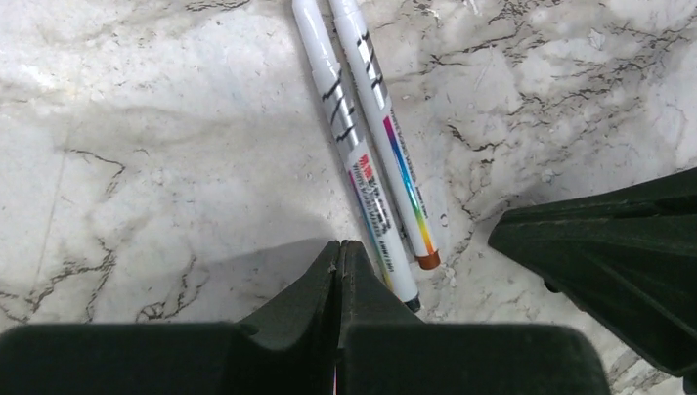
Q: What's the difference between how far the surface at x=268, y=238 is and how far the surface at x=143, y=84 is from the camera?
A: Looks like 2.3 cm.
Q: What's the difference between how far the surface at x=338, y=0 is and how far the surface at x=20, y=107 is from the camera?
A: Looks like 2.0 cm.
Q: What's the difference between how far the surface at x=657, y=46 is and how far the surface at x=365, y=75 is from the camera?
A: Looks like 7.1 cm.
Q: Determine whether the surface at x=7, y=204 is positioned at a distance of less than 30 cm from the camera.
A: Yes
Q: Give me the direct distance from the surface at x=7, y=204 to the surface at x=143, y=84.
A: Close to 4.9 cm.
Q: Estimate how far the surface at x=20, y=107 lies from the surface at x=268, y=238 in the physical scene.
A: I get 7.9 cm.
